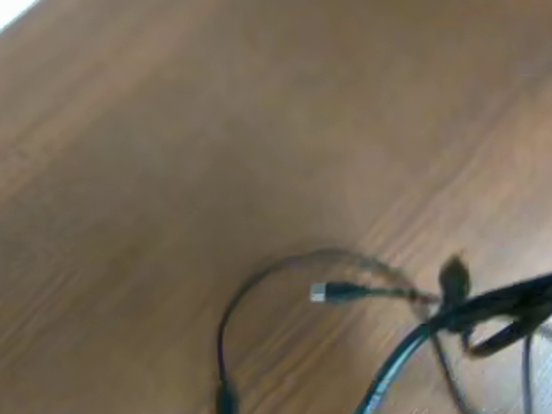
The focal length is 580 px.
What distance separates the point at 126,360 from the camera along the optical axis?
39.1 centimetres

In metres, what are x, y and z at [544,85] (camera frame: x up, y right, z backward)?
(0.099, 0.219, -0.512)

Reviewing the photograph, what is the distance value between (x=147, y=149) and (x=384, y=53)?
22.3 cm

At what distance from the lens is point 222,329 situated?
0.403m

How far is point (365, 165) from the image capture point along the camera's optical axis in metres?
0.470

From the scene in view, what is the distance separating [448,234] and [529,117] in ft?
0.426

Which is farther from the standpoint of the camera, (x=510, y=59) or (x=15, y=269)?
(x=510, y=59)

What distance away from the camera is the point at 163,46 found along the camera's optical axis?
524 mm

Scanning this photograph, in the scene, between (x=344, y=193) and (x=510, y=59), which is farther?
(x=510, y=59)

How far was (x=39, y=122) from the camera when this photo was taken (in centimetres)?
48.2

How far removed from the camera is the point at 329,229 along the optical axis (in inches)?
17.45

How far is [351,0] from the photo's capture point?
0.554 m

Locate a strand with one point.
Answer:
(388,377)

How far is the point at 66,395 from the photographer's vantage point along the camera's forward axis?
0.377m

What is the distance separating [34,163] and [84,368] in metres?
0.182

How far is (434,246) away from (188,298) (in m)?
0.185

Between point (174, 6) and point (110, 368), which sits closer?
point (110, 368)

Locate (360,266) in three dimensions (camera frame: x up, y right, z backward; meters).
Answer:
(-0.044, 0.060, -0.430)
